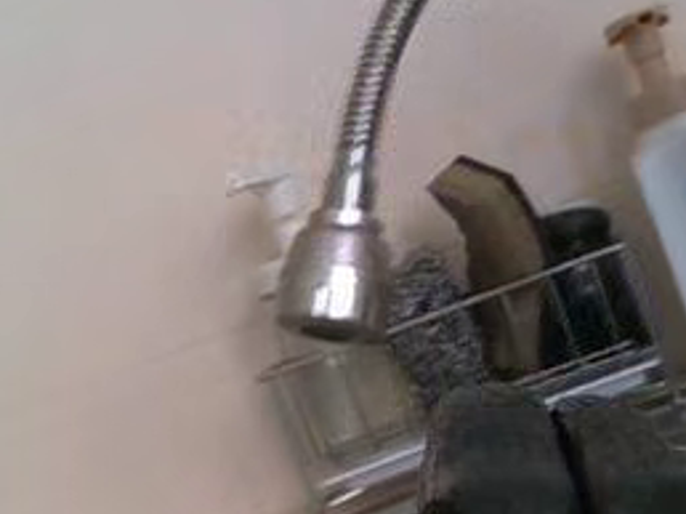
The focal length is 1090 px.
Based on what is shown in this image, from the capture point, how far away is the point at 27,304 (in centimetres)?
62.7

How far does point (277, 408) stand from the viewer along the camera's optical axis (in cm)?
60.9

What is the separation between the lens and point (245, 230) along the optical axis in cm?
60.6

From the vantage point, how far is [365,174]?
37.2 cm

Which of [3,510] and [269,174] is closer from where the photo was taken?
[269,174]

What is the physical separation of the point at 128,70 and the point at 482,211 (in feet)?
0.735

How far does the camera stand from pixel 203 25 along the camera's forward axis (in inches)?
23.95

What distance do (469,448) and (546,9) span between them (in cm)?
52.7

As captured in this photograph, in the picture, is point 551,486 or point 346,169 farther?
point 346,169

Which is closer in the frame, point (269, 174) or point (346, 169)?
point (346, 169)

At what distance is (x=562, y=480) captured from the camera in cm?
7.5

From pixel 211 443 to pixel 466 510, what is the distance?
557mm

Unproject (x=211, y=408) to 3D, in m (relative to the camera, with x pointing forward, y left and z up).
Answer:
(0.613, 0.072, -0.085)

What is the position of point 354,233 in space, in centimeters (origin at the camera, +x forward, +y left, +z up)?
(35.7, -0.4, 0.8)

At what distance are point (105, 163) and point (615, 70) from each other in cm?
28.3

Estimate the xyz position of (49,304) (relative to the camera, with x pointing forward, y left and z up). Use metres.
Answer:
(0.625, 0.161, -0.028)

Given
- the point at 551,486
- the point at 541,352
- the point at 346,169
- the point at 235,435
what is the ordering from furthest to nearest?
the point at 235,435 → the point at 541,352 → the point at 346,169 → the point at 551,486

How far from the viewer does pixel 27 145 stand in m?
0.625

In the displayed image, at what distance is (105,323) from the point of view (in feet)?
2.037

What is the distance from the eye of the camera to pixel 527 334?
0.521 meters

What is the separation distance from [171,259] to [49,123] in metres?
0.100

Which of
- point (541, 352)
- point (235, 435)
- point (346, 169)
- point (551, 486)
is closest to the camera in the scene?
point (551, 486)

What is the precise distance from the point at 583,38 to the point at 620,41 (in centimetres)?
3.8
